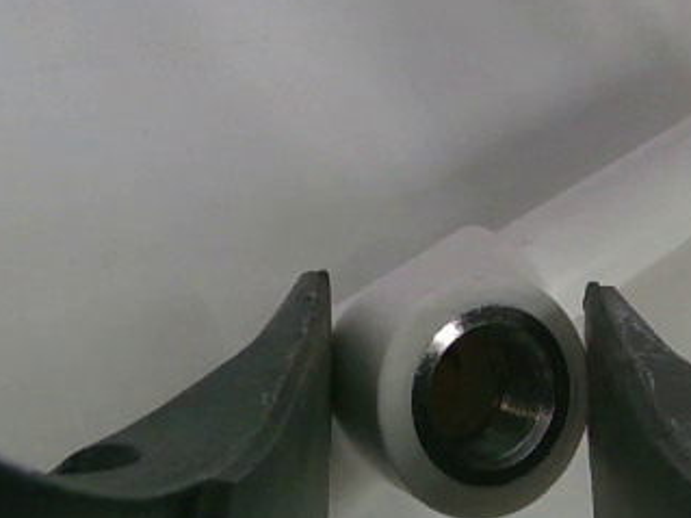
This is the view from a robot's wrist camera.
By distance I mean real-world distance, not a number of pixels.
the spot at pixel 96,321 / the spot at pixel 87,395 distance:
1.5 cm
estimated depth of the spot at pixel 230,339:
18.6 cm
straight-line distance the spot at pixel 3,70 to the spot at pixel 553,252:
13.5 cm
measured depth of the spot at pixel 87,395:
17.9 cm
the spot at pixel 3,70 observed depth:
20.7 cm
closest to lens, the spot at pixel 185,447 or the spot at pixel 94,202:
the spot at pixel 185,447
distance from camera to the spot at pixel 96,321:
18.5 cm
